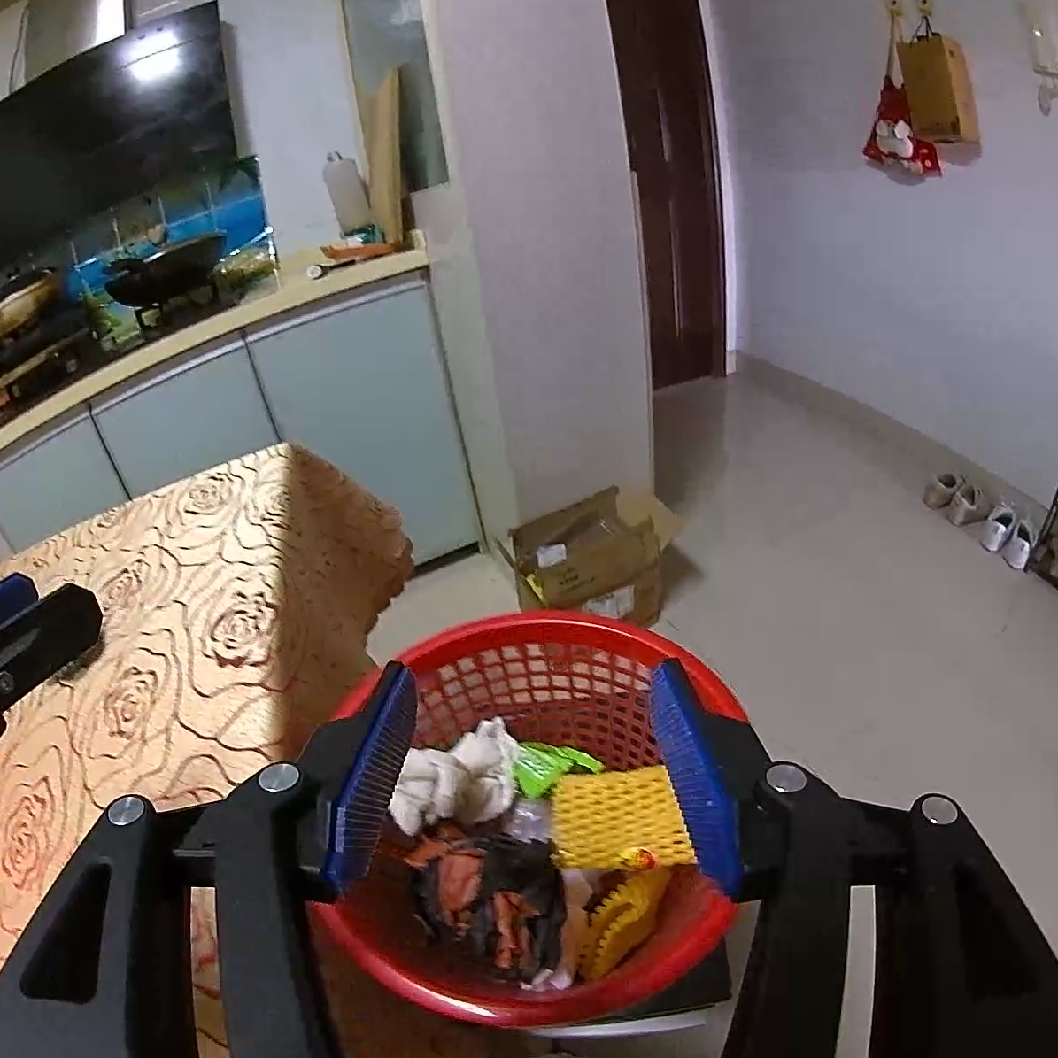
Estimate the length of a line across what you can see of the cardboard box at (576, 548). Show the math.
Actual size ≈ 29.7 cm
Endpoints: (510, 539), (659, 560)
Size in pixels = √((659 - 510)² + (560 - 539)²) = 150 px
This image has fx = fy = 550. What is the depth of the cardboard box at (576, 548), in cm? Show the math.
Distance = focal length · actual size / size in pixels = 550 · 29.7 / 150 = 108.9 cm
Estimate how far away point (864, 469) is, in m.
1.526
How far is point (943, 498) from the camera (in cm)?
128.0
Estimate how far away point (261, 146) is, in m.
1.064
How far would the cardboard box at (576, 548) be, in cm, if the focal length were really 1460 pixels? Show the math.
Distance = focal length · actual size / size in pixels = 1460 · 29.7 / 150 = 289.1 cm
